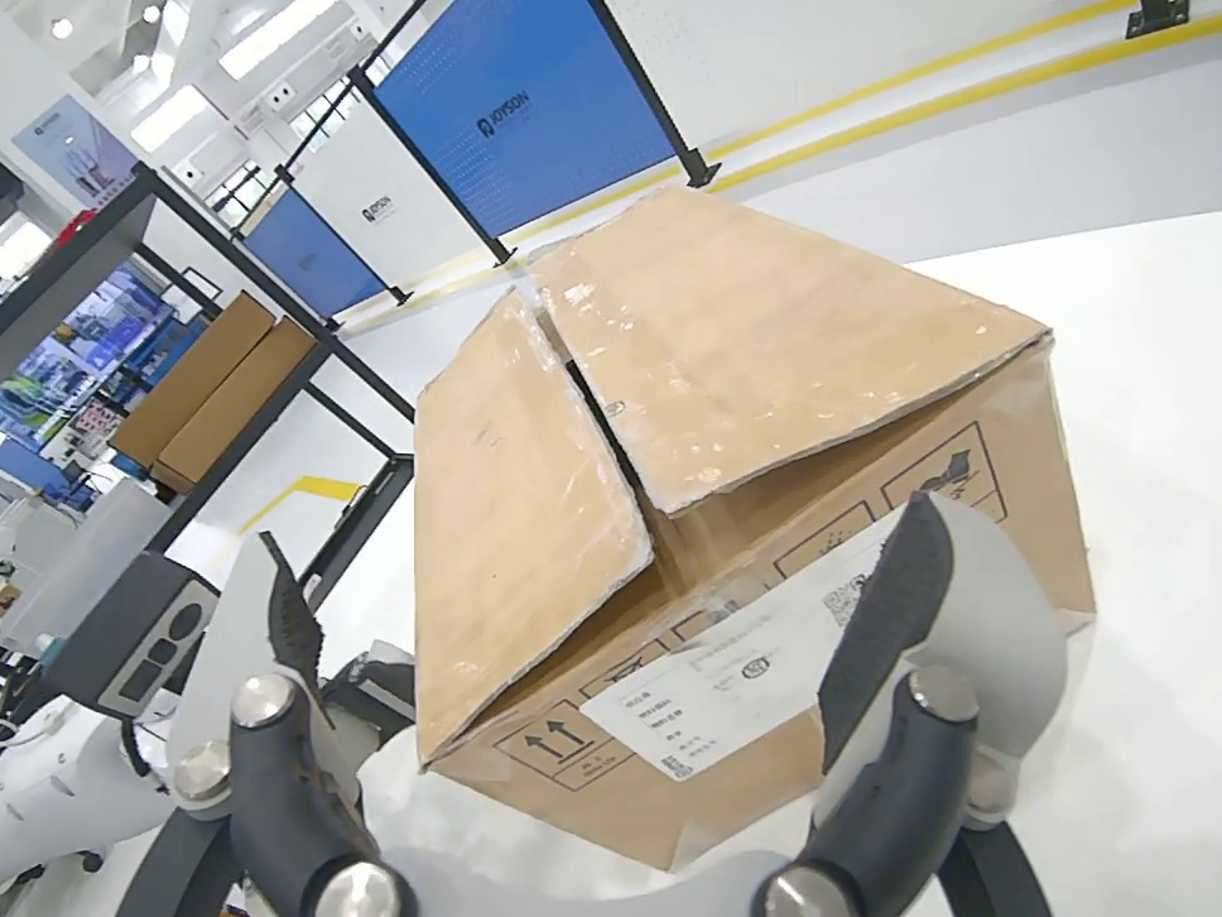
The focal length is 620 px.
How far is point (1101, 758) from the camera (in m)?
0.239
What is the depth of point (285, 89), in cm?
446.8
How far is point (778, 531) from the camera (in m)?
0.191
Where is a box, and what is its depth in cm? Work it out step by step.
Pixel: (707, 426)
Opposite edges: (416, 682), (1016, 314)
Span in the image = sqrt((1016 - 416)^2 + (682 - 314)^2) = 704 px
True span: about 23.8 cm
Depth = focal length * true span / span in the image = 620 * 23.8 / 704 = 21.0 cm
